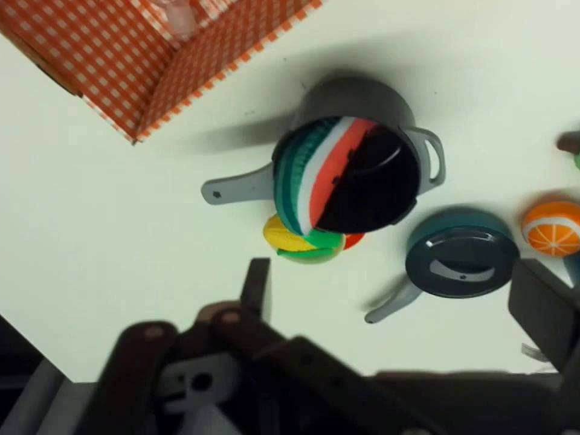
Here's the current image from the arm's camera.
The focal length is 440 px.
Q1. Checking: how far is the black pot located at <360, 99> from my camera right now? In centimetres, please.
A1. Roughly 32.4 cm from the viewpoint.

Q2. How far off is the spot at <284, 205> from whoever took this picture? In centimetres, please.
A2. 33.8 cm.

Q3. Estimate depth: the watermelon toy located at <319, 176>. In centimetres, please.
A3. Roughly 32.6 cm from the viewpoint.

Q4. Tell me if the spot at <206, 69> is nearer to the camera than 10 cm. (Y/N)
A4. N

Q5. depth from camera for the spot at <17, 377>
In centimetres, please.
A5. Roughly 226.6 cm.

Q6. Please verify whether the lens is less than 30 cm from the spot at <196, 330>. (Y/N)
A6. Y

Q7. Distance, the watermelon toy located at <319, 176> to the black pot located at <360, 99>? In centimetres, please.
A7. About 6.3 cm apart.

